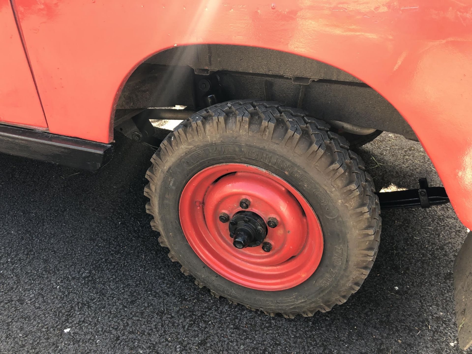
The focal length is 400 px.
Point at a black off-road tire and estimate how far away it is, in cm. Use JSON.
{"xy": [289, 162], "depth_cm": 102.2}
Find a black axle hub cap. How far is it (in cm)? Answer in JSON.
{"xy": [247, 229], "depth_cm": 115.3}
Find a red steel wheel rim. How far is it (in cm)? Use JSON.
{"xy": [264, 203], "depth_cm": 115.5}
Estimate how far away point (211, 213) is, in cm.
123.8
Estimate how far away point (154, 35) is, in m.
0.95
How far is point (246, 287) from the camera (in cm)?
125.6
